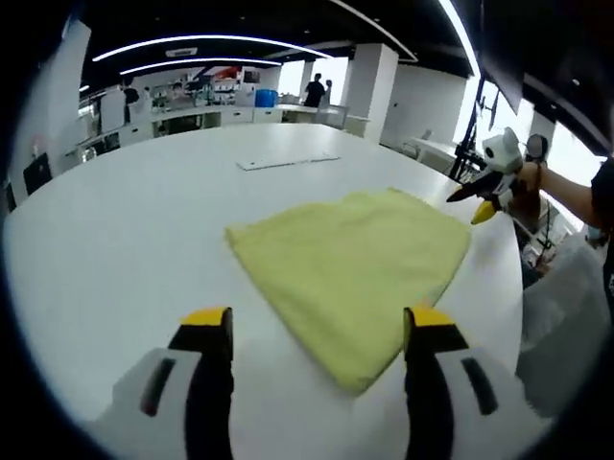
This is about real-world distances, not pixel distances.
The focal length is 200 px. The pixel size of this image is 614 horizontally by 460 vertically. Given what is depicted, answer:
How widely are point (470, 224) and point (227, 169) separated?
57.2cm

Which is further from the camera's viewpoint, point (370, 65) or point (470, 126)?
point (370, 65)

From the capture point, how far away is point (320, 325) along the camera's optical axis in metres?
0.156

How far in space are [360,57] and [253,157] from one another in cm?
485.6

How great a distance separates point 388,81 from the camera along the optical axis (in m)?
3.592

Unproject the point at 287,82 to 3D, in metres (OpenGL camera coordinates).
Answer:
(-0.994, 4.960, -5.713)

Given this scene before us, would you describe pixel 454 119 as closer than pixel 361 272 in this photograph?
No

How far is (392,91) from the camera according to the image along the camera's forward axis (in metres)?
4.274

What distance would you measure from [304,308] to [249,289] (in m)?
0.054

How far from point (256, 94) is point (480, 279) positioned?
2969 mm

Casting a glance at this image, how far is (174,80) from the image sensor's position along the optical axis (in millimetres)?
3807

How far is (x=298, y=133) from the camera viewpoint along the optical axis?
811mm

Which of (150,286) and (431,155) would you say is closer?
(150,286)

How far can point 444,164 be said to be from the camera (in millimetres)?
1996

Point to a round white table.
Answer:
(115,240)

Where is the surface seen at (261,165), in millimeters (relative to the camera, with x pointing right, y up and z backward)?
(-124, 137, -436)

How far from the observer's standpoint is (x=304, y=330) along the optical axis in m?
0.149

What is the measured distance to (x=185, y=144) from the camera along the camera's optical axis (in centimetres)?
54.4
